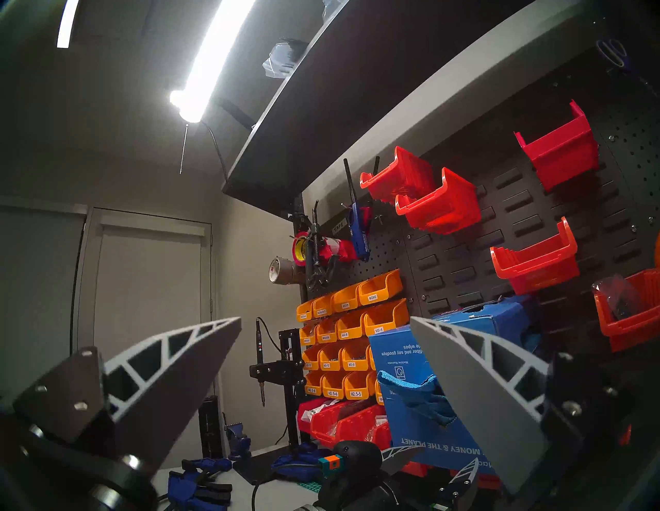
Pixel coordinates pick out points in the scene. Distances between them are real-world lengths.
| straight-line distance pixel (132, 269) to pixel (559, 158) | 254 centimeters |
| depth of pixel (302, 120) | 68 centimeters |
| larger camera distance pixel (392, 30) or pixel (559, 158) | Pixel (392, 30) |
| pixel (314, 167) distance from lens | 88 centimeters |
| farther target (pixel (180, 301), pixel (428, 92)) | Pixel (180, 301) |
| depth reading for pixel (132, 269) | 192 centimeters |
